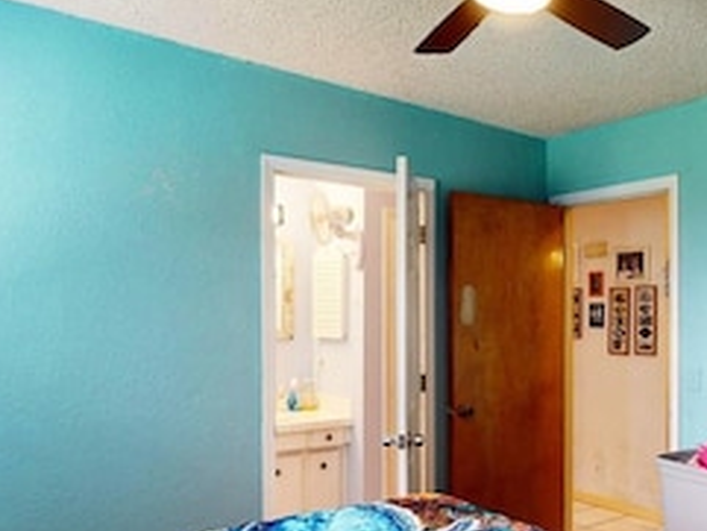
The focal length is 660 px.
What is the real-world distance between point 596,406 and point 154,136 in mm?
3592

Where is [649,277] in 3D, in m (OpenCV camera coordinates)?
(2.15, 0.09, 4.39)

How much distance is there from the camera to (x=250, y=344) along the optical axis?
113 inches

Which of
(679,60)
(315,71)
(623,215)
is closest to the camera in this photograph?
(679,60)

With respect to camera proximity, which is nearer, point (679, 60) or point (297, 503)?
point (679, 60)

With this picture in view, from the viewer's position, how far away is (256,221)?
2915 millimetres

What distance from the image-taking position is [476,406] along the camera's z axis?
3.27 m

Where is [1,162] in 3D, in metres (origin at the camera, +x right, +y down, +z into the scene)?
(-1.08, -0.31, 2.53)

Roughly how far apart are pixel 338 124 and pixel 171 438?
4.90 ft

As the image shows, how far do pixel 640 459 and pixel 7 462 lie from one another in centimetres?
377

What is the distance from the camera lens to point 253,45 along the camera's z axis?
279 cm

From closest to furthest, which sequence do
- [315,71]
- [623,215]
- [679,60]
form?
[679,60], [315,71], [623,215]

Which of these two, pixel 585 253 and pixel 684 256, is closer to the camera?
pixel 684 256

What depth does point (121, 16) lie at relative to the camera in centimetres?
264

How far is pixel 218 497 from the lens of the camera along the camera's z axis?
2.76 meters

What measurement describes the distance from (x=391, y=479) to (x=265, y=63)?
1.92 metres

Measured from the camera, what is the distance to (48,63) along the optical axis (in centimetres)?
262

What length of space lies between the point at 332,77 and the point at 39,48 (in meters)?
1.05

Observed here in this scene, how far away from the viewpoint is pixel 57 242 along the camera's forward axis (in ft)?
8.50

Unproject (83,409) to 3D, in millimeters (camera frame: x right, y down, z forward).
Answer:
(-888, 523, 2581)

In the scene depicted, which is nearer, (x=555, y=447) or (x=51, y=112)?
(x=51, y=112)

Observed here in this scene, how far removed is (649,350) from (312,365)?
2.34 metres

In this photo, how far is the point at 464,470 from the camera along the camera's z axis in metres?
3.19
